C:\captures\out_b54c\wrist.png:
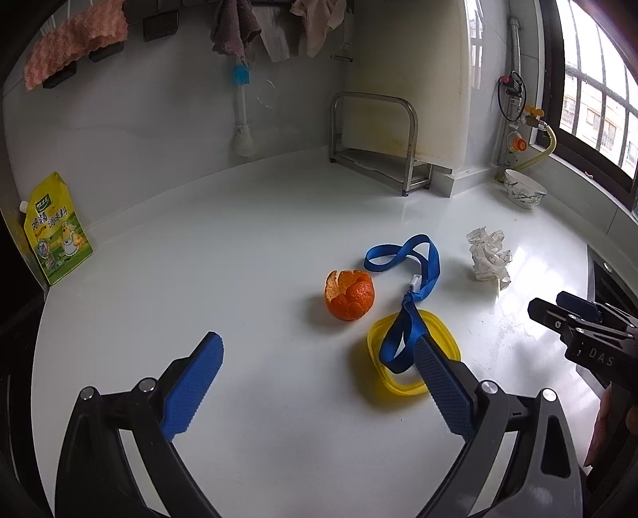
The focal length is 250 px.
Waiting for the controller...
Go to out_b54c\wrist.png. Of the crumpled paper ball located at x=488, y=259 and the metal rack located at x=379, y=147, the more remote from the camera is the metal rack.
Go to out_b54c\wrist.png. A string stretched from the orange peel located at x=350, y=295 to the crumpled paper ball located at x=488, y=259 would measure 16.3 centimeters.
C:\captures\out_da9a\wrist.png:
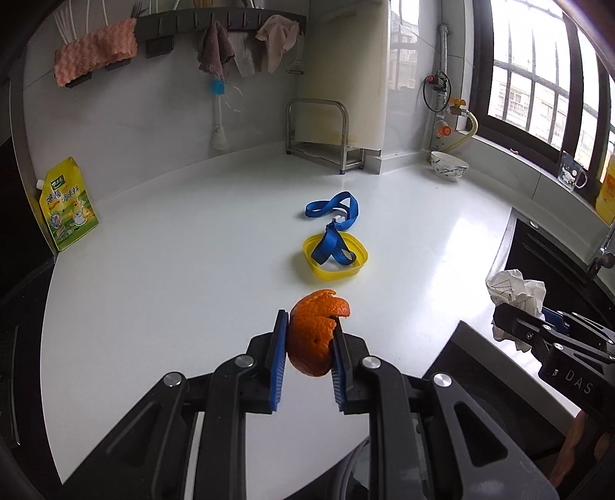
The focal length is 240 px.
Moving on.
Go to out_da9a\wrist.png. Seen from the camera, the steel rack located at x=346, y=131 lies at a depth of 44.5 centimeters.
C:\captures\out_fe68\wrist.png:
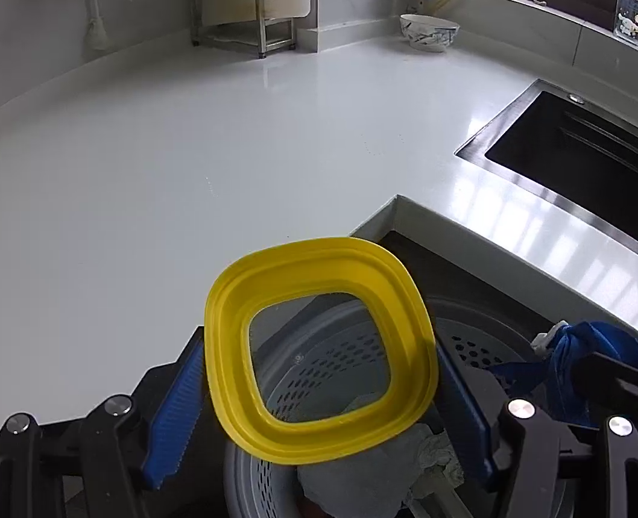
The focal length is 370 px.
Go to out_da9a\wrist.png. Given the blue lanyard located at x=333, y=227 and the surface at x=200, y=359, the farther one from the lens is the blue lanyard located at x=333, y=227.
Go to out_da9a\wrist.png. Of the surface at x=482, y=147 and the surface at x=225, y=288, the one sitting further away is the surface at x=482, y=147.
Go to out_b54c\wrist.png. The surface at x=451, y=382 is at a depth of 7.1 centimeters.
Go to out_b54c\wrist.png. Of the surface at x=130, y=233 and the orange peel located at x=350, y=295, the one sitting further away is the surface at x=130, y=233.
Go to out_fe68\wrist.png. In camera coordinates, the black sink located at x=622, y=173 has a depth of 47.9 centimeters.
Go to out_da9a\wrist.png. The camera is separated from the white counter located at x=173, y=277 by 26.1 centimeters.
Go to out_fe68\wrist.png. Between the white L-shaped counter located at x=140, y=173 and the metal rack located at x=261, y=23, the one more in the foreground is the white L-shaped counter.
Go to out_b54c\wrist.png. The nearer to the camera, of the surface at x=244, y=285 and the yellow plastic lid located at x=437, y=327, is the yellow plastic lid located at x=437, y=327.
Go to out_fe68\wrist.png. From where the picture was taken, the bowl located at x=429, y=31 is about 55.2 centimeters away.
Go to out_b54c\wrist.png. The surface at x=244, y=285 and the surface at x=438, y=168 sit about 40.0 centimeters from each other.
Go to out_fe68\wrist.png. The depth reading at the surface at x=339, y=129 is 35.5 centimeters.
